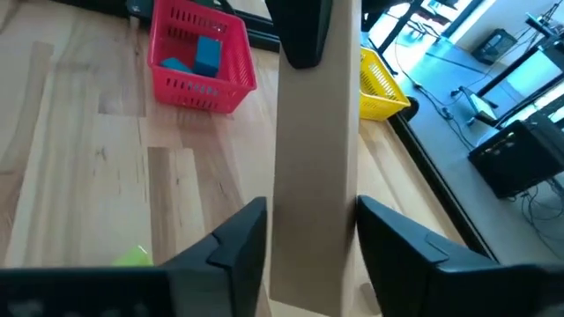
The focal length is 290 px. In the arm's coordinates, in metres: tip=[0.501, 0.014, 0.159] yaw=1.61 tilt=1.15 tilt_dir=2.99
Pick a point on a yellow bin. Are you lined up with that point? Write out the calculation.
Yellow bin: pixel (384, 100)
Going straight down, the gripper lands at: (314, 207)
Gap right in the image ≈ 0.200 m
Gap up in the image ≈ 0.314 m
Image right, in the arm's axes = (cos(yaw), sin(yaw)) = (cos(1.61), sin(1.61)) = (-0.039, 0.999)
Image up, in the arm's axes = (-sin(yaw), cos(yaw)) = (-0.999, -0.039)
Move = gap right × image right + gap up × image up = 0.200 × (-0.039, 0.999) + 0.314 × (-0.999, -0.039) = (-0.321, 0.188) m
New position = tip + move = (0.501, 0.014) + (-0.321, 0.188) = (0.180, 0.202) m
Length of the move = √((-0.321)² + 0.188²) = 0.372 m
Lined up (within 0.02 m)? 0.372 ≥ 0.02, so no
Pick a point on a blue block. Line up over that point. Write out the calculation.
Blue block: pixel (208, 53)
Going straight down, the gripper lands at: (314, 207)
Gap right in the image ≈ -0.072 m
Gap up in the image ≈ 0.292 m
Image right, in the arm's axes = (cos(yaw), sin(yaw)) = (cos(1.61), sin(1.61)) = (-0.039, 0.999)
Image up, in the arm's axes = (-sin(yaw), cos(yaw)) = (-0.999, -0.039)
Move = gap right × image right + gap up × image up = -0.072 × (-0.039, 0.999) + 0.292 × (-0.999, -0.039) = (-0.289, -0.083) m
New position = tip + move = (0.501, 0.014) + (-0.289, -0.083) = (0.212, -0.069) m
Length of the move = √((-0.289)² + (-0.083)²) = 0.301 m
Lined up to begin with (within 0.02 m)? 0.301 ≥ 0.02, so no
